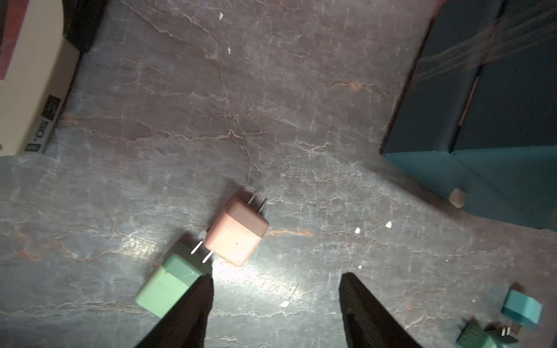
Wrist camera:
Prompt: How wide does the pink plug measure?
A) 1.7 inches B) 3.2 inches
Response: A

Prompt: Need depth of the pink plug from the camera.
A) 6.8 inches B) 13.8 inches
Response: A

